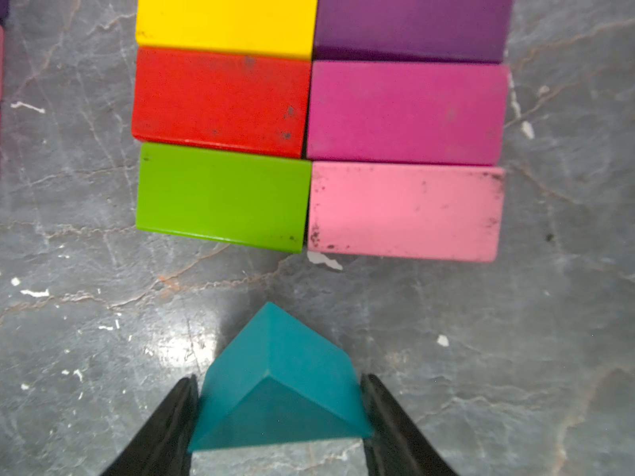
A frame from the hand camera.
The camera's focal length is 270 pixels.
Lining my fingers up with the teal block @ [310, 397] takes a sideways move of 0.8 cm right.
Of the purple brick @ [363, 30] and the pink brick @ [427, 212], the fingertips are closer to the pink brick.
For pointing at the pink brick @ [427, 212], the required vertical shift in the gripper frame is up.
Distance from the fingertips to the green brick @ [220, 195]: 6.7 cm.
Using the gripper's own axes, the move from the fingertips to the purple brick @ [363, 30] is 2.6 cm right, 10.5 cm up and 4.1 cm forward.
